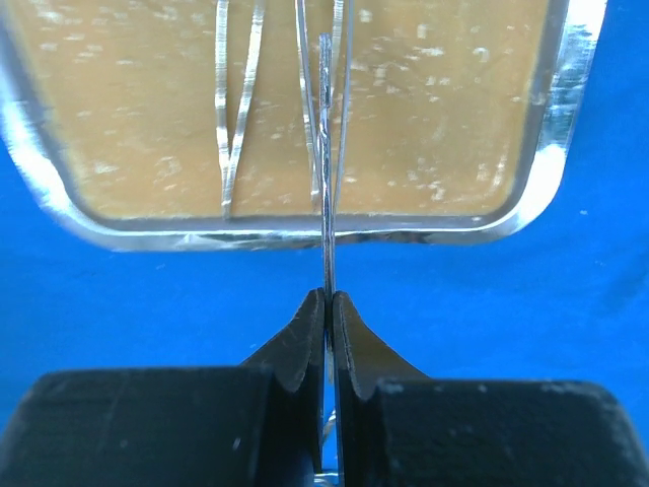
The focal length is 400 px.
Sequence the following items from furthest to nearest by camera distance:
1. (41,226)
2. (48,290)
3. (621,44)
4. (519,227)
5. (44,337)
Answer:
(44,337) > (48,290) > (41,226) > (519,227) > (621,44)

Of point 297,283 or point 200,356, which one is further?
point 200,356

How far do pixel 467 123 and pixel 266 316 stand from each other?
0.162 m

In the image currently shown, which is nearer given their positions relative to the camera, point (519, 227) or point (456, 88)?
point (456, 88)

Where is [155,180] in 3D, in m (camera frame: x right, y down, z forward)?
(-0.092, -0.036, 0.206)

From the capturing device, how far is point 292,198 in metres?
0.208

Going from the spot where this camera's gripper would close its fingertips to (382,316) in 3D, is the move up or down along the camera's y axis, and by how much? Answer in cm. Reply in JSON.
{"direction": "down", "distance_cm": 2.4}

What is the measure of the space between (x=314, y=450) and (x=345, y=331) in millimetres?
38

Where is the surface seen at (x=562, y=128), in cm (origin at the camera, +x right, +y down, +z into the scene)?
(10.2, -5.4, 17.5)

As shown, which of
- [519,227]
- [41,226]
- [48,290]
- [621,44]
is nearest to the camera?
[621,44]

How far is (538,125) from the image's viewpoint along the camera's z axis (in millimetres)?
177

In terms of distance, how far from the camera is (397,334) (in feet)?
0.847

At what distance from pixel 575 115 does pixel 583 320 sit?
5.24 inches

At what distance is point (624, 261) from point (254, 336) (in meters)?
0.224

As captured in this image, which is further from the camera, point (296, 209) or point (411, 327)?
point (411, 327)

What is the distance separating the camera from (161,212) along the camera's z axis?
0.216 m

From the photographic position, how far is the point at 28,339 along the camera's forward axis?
278 millimetres

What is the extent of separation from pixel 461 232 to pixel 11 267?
26.9 cm

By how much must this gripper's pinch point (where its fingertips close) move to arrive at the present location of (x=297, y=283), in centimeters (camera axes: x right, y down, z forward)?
(-2.0, 0.2, 9.0)

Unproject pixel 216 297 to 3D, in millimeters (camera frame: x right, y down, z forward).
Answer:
(-73, 30, 249)

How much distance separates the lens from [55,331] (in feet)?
0.893

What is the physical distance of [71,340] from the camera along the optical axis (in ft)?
0.906

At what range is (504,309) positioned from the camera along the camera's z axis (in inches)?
9.53

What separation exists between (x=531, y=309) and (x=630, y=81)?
0.426 ft

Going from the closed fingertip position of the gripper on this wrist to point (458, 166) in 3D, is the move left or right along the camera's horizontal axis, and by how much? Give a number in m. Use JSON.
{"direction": "right", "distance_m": 0.063}

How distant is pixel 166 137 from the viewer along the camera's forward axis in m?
0.194

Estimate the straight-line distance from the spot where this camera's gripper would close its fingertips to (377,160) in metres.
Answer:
0.080
